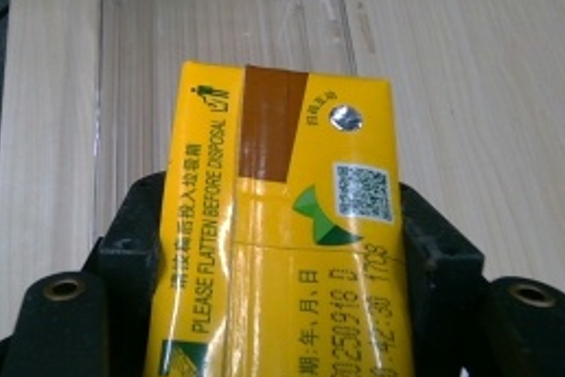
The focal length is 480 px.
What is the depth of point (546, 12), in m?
0.430
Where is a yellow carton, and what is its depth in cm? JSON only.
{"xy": [281, 345], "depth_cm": 7.2}
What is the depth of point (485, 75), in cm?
39.7
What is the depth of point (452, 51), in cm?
40.3
